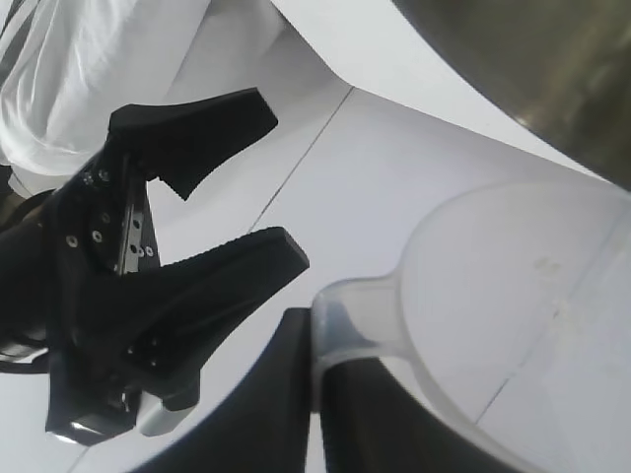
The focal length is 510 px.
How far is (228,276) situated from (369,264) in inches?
23.55

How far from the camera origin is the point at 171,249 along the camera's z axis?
1.04m

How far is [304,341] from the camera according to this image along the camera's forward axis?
101mm

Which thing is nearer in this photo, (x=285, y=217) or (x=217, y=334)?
(x=217, y=334)

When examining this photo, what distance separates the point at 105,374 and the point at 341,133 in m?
0.77

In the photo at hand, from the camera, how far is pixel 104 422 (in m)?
0.19

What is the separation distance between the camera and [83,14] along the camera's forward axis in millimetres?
556

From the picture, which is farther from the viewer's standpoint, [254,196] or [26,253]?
[254,196]

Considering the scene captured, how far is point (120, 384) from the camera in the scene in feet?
0.64

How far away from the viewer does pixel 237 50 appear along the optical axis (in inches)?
33.31

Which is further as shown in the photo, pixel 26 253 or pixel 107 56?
pixel 107 56

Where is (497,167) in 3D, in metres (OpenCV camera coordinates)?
(0.240, -0.078, 0.698)

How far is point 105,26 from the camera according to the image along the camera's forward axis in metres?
0.56

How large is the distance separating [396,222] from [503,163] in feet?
0.56

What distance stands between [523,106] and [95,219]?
18.6 centimetres

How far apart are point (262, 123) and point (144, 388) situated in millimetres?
139

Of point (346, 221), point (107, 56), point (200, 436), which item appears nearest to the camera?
point (200, 436)

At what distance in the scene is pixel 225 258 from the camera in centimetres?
17.5

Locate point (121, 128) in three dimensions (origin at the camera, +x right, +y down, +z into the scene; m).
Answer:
(-0.101, -0.048, 0.258)

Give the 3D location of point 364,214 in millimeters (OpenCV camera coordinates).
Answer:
(68, -15, 809)

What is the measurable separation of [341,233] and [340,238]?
0.40 inches

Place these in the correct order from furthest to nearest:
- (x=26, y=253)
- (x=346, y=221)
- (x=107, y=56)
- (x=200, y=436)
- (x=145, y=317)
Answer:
1. (x=346, y=221)
2. (x=107, y=56)
3. (x=26, y=253)
4. (x=145, y=317)
5. (x=200, y=436)

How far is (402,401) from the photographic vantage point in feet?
0.26
